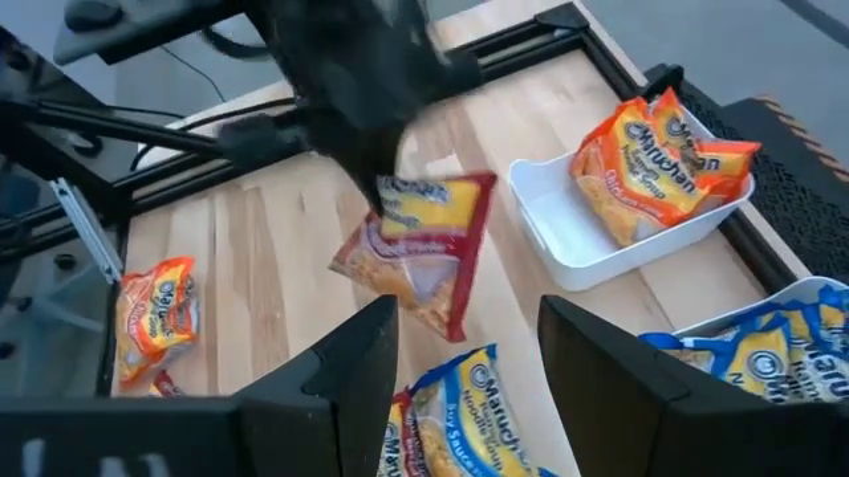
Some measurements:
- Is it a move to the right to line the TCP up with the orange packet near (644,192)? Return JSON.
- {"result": true}
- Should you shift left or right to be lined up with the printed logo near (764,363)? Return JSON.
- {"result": "right"}
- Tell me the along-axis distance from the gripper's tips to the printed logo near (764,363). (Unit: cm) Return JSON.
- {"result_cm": 15.5}
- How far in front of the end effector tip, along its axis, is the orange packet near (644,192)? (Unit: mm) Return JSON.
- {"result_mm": 302}
